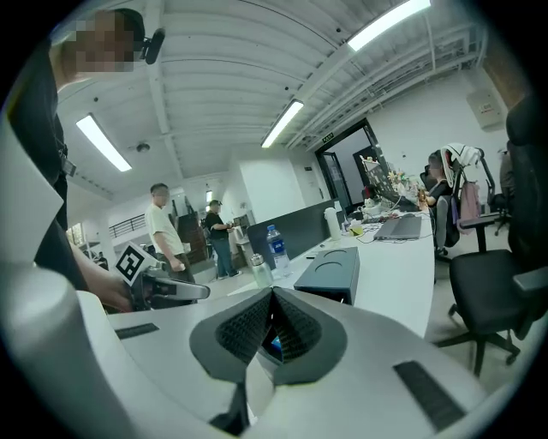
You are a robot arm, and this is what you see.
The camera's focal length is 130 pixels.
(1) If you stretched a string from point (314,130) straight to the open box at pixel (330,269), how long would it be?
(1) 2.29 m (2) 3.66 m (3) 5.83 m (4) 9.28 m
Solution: (2)
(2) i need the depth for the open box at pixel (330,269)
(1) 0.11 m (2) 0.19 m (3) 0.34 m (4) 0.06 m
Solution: (3)
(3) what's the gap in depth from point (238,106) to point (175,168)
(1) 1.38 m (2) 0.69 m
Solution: (2)
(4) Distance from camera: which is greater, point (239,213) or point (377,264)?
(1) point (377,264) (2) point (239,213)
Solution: (2)
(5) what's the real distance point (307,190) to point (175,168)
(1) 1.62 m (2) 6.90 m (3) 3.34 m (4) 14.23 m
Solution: (3)
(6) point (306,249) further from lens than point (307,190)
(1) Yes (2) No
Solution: (2)
